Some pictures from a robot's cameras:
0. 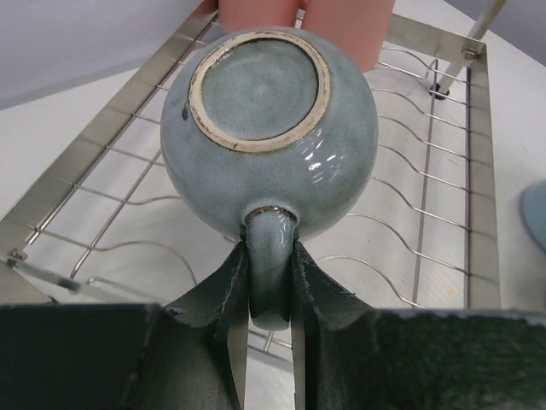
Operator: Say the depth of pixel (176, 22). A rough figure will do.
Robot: Around 39 cm
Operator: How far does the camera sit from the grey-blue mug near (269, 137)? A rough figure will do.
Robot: Around 12 cm
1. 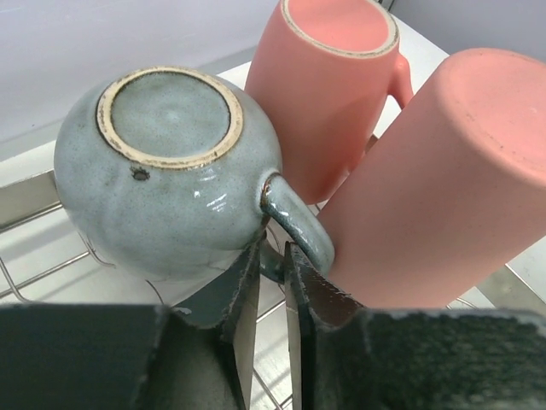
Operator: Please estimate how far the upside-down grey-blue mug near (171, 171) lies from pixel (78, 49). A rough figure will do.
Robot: Around 23 cm
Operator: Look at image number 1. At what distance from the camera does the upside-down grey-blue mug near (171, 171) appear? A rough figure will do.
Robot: Around 11 cm
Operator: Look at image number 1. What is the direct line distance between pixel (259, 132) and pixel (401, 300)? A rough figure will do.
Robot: Around 10 cm
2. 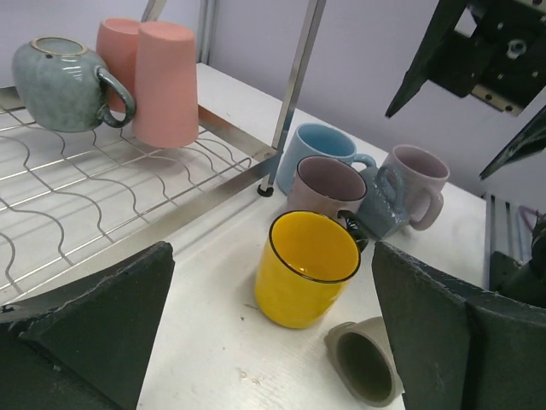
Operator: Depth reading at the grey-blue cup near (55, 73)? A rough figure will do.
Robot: Around 35 cm
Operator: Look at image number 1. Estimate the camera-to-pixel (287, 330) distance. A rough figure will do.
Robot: Around 22 cm
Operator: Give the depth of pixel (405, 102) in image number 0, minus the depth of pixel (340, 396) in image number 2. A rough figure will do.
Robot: 10 cm
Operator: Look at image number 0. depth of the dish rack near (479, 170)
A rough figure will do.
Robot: Around 27 cm
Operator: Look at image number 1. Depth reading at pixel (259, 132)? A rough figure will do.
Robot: Around 13 cm
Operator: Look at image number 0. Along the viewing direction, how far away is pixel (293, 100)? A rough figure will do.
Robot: Around 12 cm
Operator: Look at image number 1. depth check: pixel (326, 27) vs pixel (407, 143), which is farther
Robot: Pixel (326, 27)
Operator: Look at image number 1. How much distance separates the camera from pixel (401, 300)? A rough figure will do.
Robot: Around 15 cm
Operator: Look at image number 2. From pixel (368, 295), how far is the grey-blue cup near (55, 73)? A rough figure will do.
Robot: Around 42 cm
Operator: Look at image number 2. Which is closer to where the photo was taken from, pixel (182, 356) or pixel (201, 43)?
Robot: Pixel (182, 356)
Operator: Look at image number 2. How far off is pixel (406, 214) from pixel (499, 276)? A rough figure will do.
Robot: Around 16 cm
